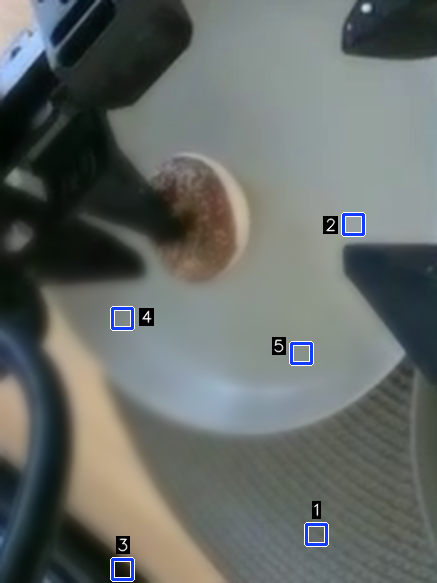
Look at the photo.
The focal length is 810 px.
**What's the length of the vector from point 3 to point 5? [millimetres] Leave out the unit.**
146

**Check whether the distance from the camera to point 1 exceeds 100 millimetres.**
yes

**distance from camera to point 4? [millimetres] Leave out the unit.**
342

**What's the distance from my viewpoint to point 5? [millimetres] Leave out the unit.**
298

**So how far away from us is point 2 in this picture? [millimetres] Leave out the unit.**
277

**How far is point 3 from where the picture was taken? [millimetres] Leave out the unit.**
374

